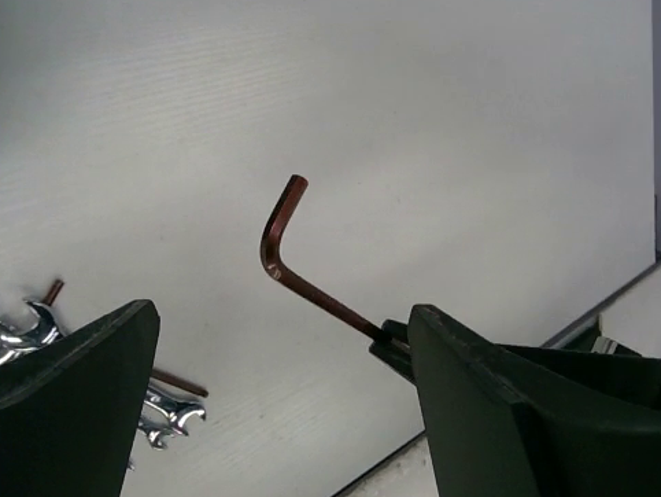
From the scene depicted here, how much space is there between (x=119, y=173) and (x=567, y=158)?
44.7cm

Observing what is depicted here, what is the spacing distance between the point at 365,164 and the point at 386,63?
3.01 inches

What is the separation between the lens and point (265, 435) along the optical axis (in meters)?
0.40

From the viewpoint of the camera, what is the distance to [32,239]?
0.29 metres

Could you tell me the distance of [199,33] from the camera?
1.053ft

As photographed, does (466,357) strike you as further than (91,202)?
No

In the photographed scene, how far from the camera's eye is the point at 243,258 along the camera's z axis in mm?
364

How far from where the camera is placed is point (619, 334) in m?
0.68

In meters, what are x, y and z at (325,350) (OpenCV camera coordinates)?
(-0.004, 0.080, 0.419)

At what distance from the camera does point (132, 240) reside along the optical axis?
31.8cm

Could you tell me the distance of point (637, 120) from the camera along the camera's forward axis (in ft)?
2.06

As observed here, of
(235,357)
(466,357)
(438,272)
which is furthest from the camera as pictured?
(438,272)

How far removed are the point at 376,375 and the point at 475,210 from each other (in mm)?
173

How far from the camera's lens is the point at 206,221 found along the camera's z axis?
1.129ft

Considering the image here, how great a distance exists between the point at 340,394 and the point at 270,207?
0.551ft

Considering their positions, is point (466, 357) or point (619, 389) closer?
point (466, 357)

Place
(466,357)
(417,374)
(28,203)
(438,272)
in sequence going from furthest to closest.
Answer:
1. (438,272)
2. (28,203)
3. (417,374)
4. (466,357)

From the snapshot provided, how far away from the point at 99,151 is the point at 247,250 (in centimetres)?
11.5

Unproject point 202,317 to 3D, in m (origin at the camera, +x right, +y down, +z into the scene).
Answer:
(-0.086, 0.046, 0.353)

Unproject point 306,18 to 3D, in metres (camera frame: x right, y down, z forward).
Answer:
(-0.016, -0.155, 0.361)

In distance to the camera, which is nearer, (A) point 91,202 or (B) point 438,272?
(A) point 91,202

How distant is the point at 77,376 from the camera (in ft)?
0.32

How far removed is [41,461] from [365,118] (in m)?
0.35
